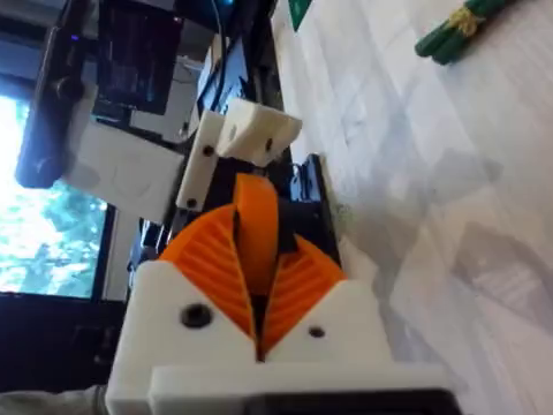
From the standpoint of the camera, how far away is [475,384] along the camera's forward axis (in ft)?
0.916

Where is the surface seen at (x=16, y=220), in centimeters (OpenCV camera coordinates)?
(-172.7, 8.8, 270.6)

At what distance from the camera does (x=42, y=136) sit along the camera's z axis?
0.301 meters

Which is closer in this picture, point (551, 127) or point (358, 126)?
point (551, 127)

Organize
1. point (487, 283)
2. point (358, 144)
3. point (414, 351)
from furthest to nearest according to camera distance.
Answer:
point (358, 144)
point (414, 351)
point (487, 283)

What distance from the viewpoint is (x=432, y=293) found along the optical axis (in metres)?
0.326

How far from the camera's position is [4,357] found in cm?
142.9

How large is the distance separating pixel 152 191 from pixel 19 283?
9.253ft

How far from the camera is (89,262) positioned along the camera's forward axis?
2.846 m

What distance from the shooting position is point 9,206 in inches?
106.57

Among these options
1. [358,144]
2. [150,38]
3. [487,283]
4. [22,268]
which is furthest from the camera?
[22,268]

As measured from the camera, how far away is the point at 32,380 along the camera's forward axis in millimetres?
1429

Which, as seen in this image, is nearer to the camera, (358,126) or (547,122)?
(547,122)

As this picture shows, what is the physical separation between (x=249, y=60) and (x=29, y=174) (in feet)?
1.922

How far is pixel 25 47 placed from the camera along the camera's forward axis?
2.576 meters

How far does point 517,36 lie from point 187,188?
24.9 centimetres

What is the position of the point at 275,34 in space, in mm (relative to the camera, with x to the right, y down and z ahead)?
(-2, -336, 812)

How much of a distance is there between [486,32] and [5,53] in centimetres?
308.6

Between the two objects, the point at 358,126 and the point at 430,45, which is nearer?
the point at 430,45

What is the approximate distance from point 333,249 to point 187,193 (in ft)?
0.725

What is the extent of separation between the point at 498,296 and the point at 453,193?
8.4cm

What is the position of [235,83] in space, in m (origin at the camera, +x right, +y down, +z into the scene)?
(-0.084, -0.254, 0.856)

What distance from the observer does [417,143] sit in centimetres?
37.1
